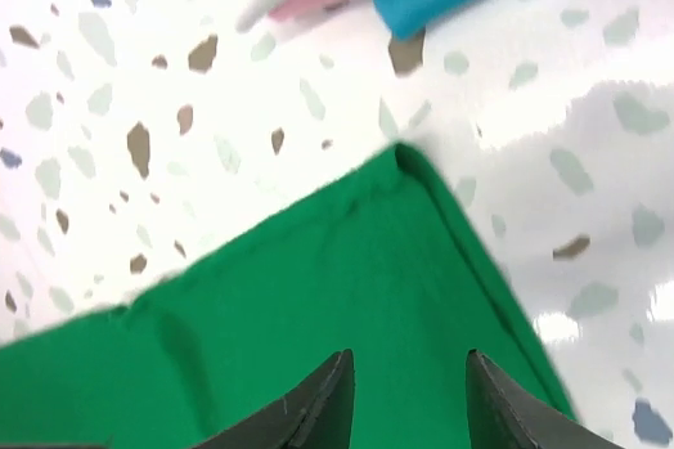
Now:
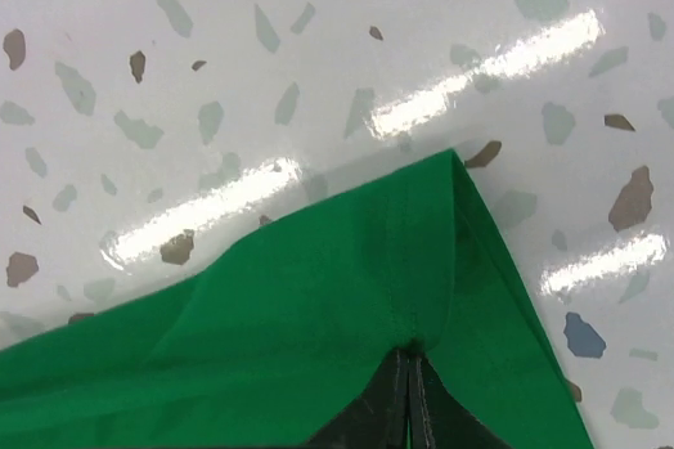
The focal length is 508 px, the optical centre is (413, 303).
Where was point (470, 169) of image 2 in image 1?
[556, 257]
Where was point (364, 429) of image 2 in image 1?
on the gripper
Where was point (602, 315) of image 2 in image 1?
[672, 408]
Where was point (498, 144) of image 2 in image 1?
[587, 239]
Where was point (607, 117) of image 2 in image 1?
out of view
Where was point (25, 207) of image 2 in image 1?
[177, 242]
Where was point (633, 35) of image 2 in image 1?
out of view
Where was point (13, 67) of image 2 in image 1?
[184, 134]
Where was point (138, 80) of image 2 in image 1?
[277, 151]
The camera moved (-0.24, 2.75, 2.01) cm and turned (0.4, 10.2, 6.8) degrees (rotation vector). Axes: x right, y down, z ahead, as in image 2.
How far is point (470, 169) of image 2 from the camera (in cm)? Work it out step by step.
Same point in image 1: (556, 257)
Lens distortion: small
Without the rotation = (556, 257) rotated by (-0.4, -10.2, -6.8) degrees = (456, 251)
Shift in y = 251 - 169 = 82 px
Pixels from centre = 251 - 303 = -52 px
Depth = (focal length * move down - pixels from centre * move ahead) / shift = (508 * 2.75 - (-52) * 2.01) / 82 = (1397 - (-104.52)) / 82 = 1501.52 / 82 = 18.3 cm
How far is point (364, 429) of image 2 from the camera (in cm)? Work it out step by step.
Same point in image 1: it moves with the camera, so can't triangulate
Estimated depth ≈ 8.7 cm
